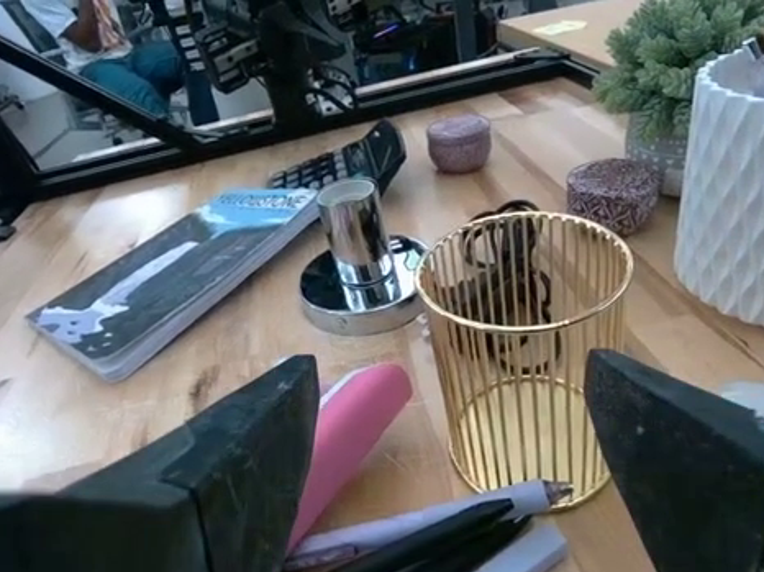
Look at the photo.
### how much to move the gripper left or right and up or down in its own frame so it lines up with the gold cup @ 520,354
Go 1.2 in to the right and 1.2 in down.

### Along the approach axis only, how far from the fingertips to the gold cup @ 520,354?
That'd be 2.9 in.

